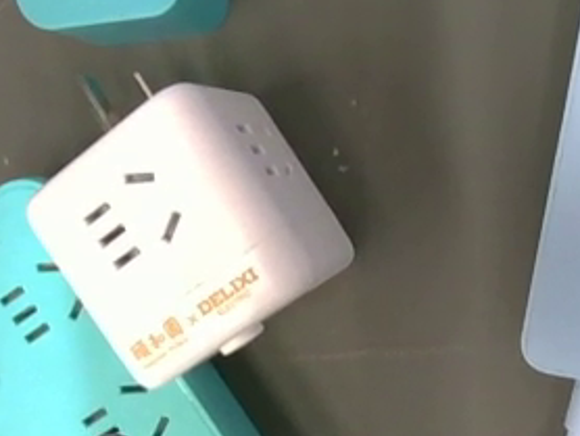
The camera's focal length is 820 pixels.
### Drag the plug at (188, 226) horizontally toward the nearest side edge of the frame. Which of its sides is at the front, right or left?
left

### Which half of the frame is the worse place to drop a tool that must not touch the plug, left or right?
left

